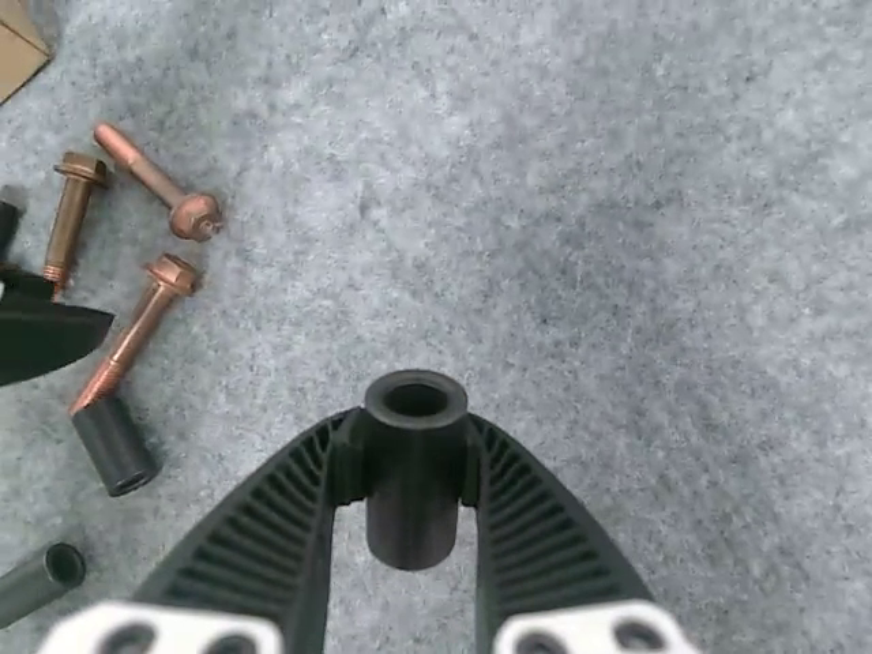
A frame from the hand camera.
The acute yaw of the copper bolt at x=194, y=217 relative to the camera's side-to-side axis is 36°.
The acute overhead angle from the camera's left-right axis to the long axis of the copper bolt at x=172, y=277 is 58°.
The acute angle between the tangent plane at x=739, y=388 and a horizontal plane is 0°.
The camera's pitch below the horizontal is 75°.
